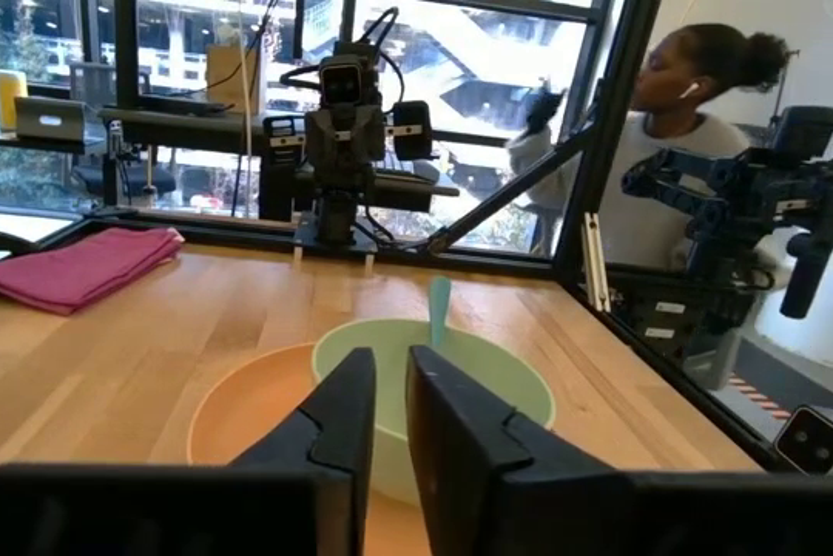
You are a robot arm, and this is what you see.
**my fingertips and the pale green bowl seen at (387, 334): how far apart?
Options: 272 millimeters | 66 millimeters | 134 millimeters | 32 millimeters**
272 millimeters

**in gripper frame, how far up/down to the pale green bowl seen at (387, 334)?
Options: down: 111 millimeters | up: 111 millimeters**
down: 111 millimeters

